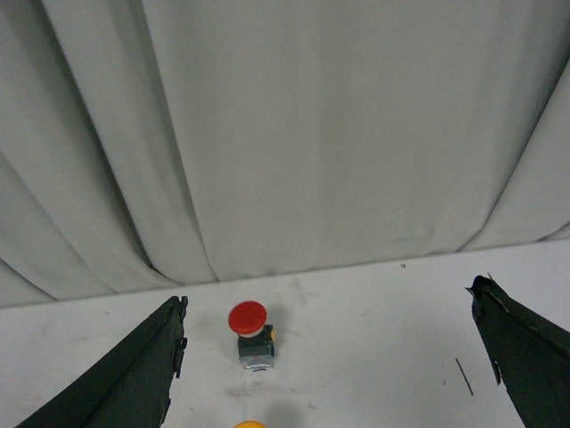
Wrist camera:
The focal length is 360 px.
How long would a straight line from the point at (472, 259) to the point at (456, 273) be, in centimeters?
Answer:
3.6 cm
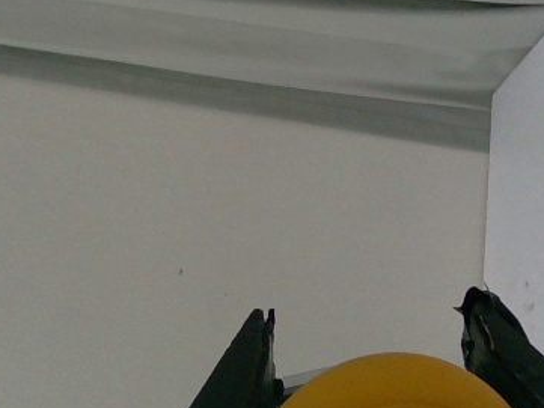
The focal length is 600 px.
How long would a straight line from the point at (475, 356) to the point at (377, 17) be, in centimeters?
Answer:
62.6 cm
